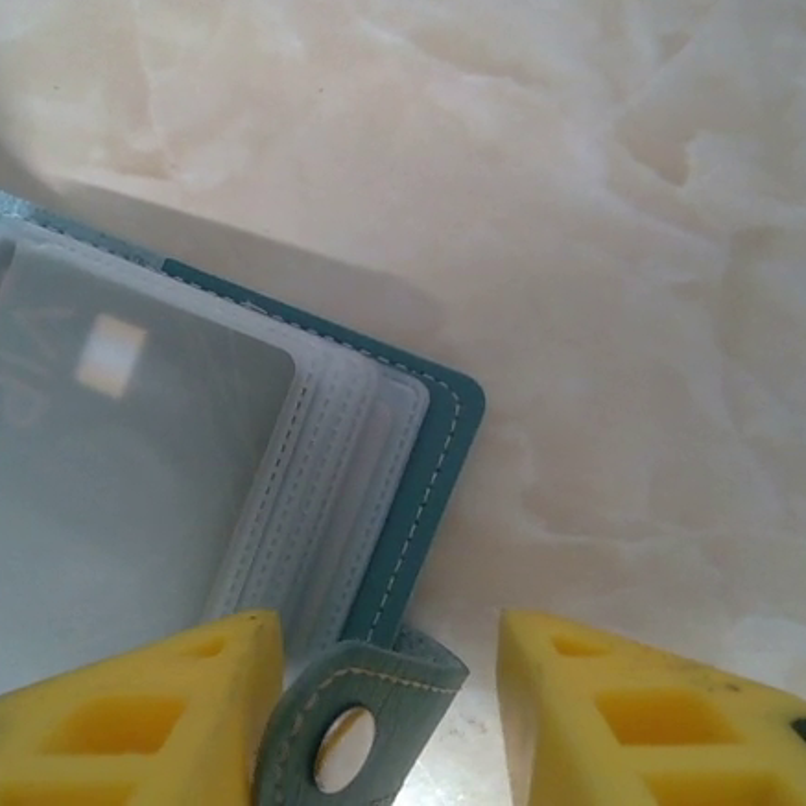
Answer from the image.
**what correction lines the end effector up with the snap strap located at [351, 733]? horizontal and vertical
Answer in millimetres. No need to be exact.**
5 millimetres to the left / 6 millimetres down

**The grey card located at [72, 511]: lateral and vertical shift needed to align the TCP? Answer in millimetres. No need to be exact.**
46 millimetres to the left / 8 millimetres up

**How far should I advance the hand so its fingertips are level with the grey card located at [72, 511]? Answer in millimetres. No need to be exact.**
18 millimetres

